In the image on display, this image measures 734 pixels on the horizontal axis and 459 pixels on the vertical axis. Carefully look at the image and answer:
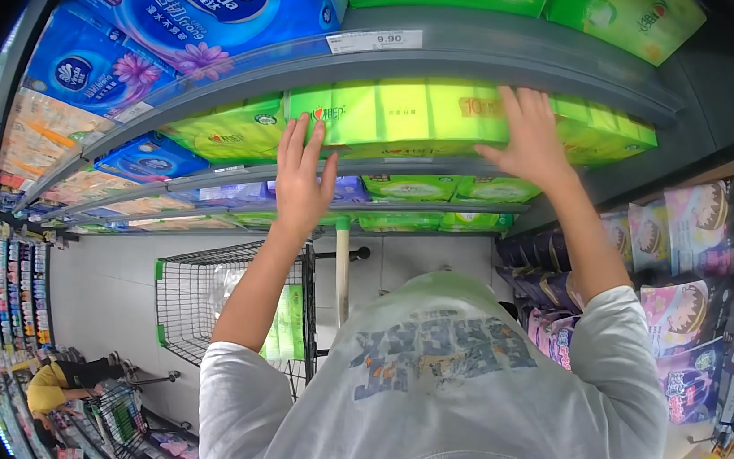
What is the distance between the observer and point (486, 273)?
54.53 inches

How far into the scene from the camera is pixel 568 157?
425mm

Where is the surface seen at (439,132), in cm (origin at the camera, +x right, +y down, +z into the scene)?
(9.3, -12.6, 33.3)

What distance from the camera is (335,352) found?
32.3 cm

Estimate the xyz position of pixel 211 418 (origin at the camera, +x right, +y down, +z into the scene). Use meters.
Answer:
(-0.170, 0.198, 0.208)

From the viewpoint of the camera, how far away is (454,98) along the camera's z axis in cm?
32.3

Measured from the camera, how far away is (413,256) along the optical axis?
149.7 centimetres

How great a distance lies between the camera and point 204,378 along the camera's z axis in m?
0.26

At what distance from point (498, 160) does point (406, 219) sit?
851mm

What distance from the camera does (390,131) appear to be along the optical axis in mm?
341

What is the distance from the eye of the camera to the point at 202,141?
500 millimetres

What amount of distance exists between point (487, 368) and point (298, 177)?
0.30m

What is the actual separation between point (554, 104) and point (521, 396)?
38.6cm

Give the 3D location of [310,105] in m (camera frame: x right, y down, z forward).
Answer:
(-0.079, -0.172, 0.351)

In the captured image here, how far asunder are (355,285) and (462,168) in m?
0.92

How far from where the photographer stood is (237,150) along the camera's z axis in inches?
22.02

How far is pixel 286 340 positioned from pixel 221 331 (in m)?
0.59

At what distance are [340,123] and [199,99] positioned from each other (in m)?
0.25
